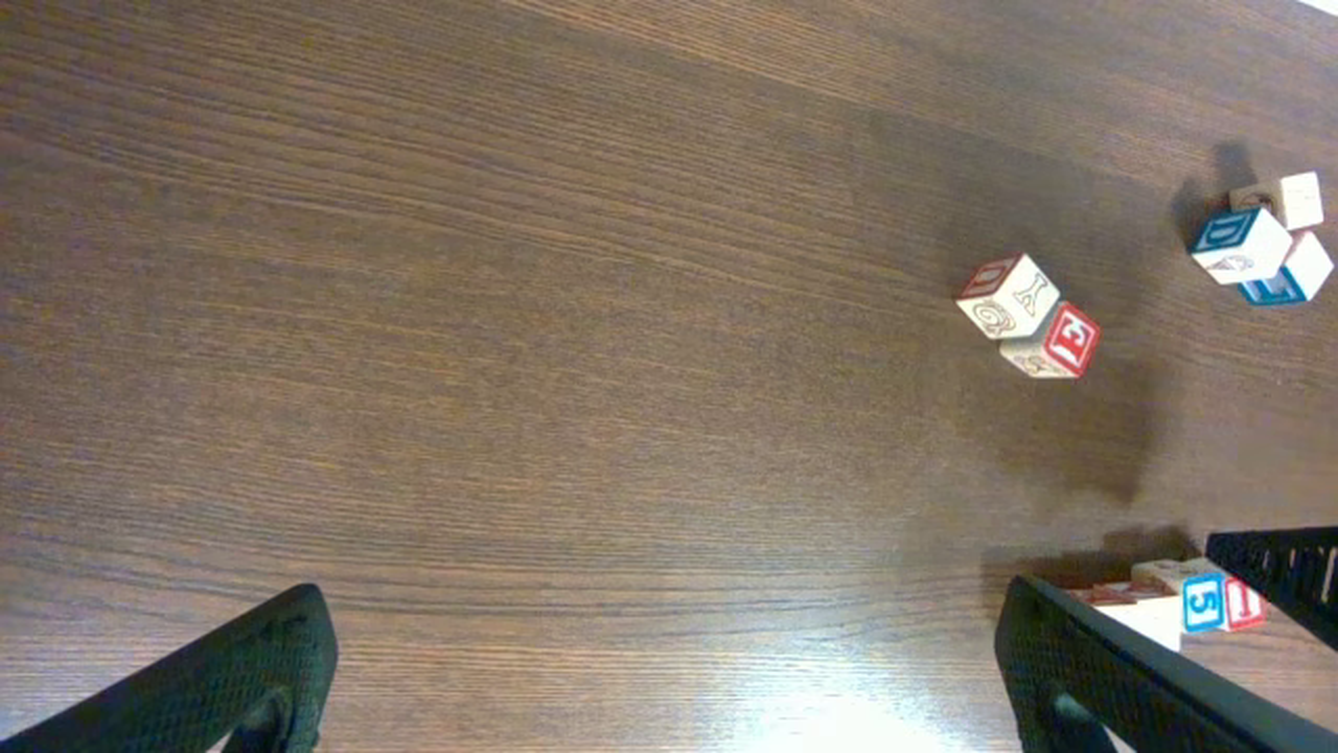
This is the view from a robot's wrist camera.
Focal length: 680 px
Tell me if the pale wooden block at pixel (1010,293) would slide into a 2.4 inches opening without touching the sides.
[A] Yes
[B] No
A
